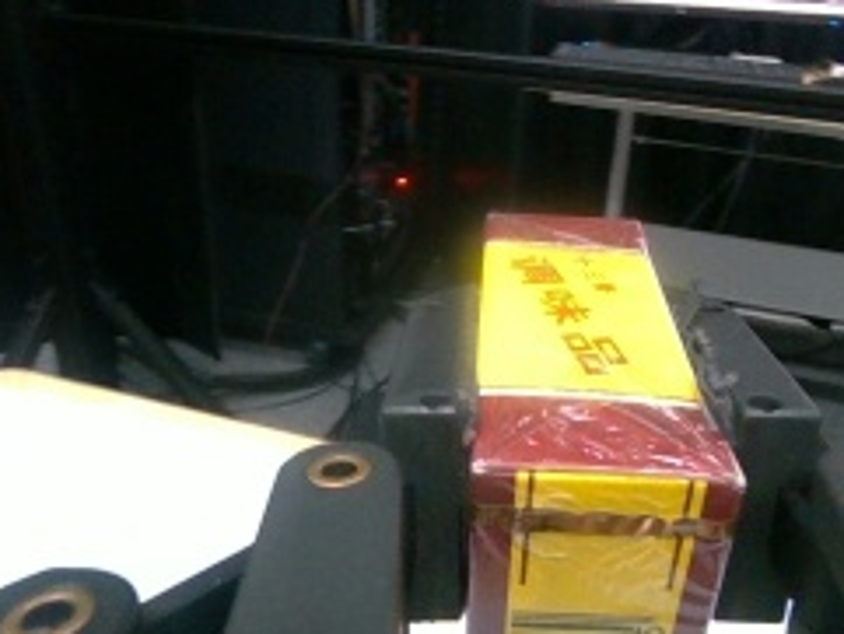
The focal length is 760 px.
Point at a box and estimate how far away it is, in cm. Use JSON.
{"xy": [607, 478], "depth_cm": 6.8}
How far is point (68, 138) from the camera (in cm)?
138.6
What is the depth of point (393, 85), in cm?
204.3
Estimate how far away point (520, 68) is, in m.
1.044
